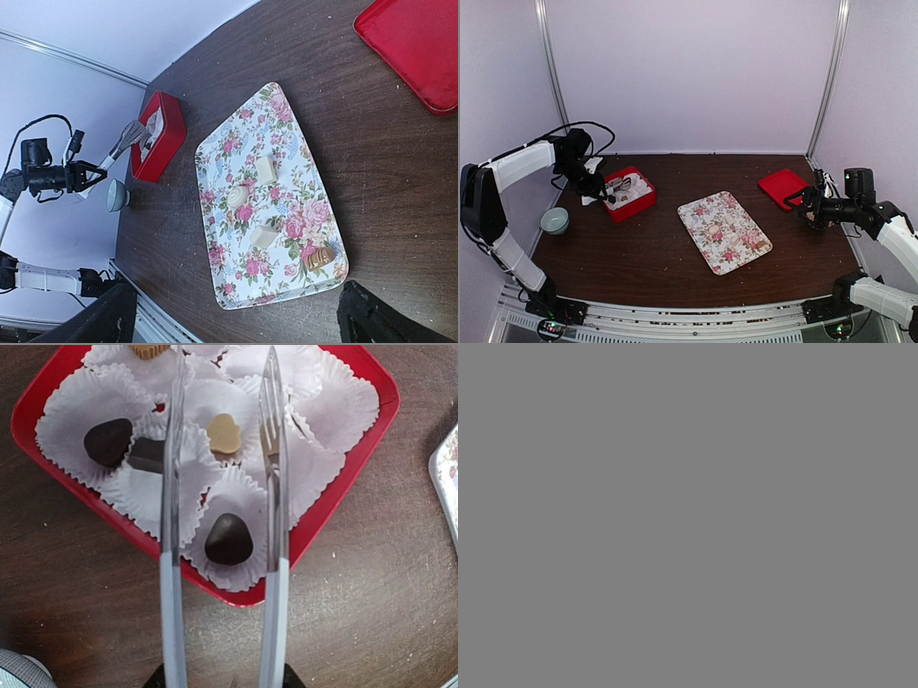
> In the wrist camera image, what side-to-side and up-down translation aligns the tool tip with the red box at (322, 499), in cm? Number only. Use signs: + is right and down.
6.2, -4.3
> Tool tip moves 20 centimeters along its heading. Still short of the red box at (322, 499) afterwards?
no
